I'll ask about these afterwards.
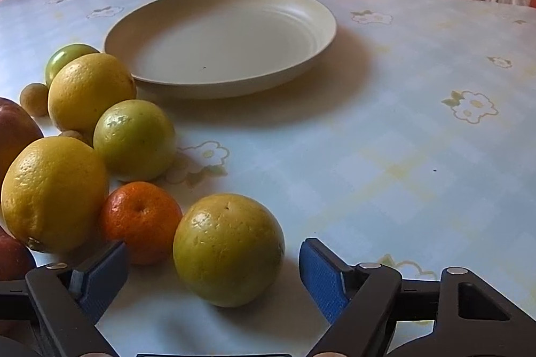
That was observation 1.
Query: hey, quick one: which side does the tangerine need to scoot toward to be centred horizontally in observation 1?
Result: right
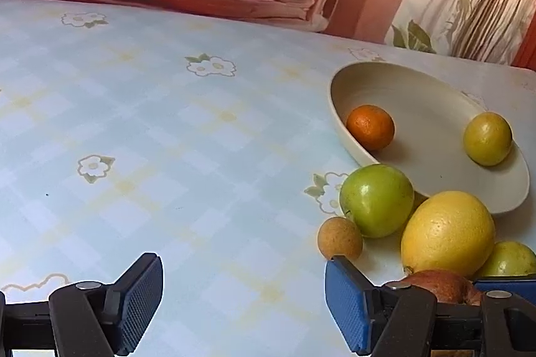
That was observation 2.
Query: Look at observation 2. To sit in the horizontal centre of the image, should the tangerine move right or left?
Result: left
